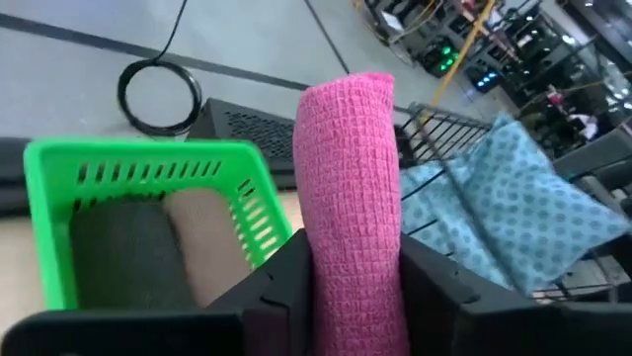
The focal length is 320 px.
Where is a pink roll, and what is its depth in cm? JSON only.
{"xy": [348, 188], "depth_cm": 8.6}
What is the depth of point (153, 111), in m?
1.258
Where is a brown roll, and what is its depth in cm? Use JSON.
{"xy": [213, 237], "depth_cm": 18.4}
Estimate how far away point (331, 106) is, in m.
0.090
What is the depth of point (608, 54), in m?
3.850
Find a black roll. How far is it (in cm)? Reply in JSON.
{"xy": [124, 258], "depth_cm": 14.9}
